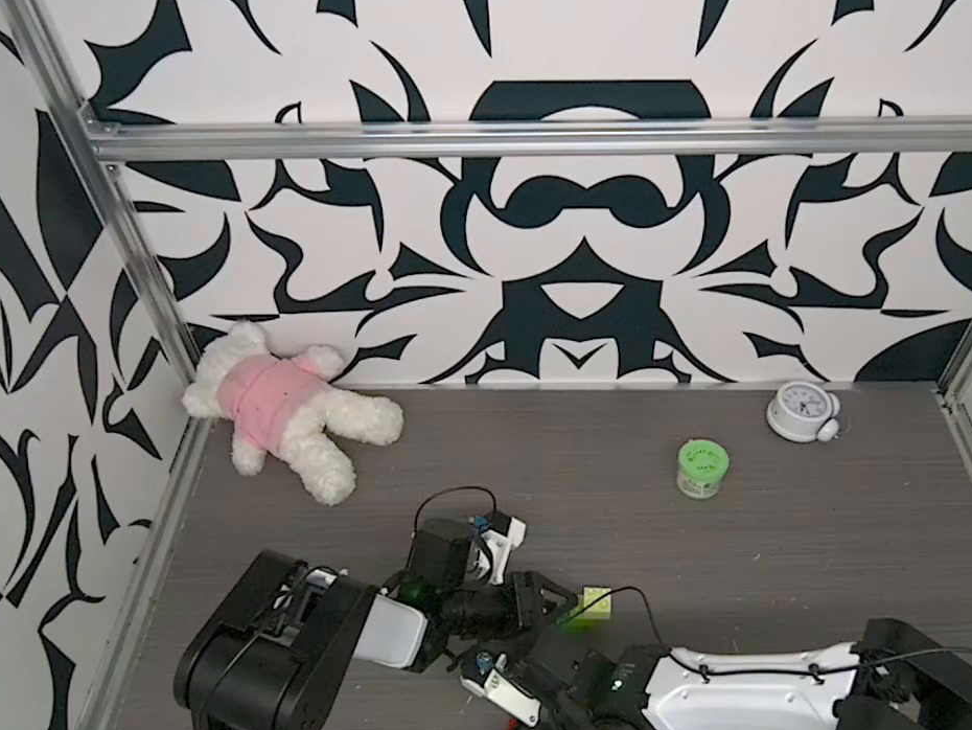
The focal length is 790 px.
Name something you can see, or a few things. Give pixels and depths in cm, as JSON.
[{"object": "small white alarm clock", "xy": [805, 411], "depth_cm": 115.6}, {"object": "white plush toy pink shirt", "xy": [274, 403], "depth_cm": 108.0}, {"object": "green lidded jar", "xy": [702, 462], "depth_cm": 108.0}]
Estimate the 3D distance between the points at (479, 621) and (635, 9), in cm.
68.5
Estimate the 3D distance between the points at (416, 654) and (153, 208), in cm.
70.9
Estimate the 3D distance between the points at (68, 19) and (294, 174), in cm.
27.0
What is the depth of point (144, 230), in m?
1.055
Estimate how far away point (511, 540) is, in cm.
93.5
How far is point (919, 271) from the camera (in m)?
1.127
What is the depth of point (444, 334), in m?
1.201
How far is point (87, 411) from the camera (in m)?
0.982
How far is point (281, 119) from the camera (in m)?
0.947
